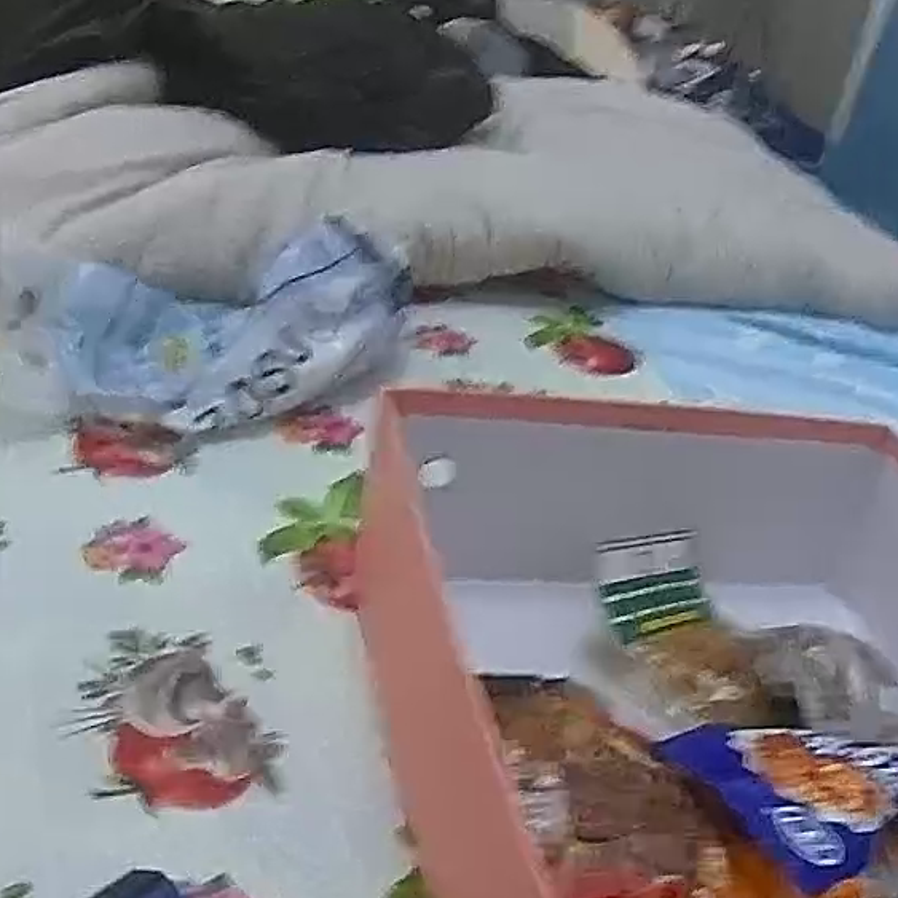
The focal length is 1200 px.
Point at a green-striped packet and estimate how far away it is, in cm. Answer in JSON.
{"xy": [657, 584], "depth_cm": 65.4}
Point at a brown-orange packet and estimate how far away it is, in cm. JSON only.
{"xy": [594, 760], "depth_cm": 49.7}
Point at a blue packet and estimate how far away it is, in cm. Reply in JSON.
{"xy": [793, 807], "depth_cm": 48.5}
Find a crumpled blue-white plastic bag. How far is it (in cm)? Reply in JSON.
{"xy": [227, 329], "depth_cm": 73.6}
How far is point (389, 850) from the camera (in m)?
0.50
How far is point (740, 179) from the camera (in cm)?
115.4
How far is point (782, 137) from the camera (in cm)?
203.9
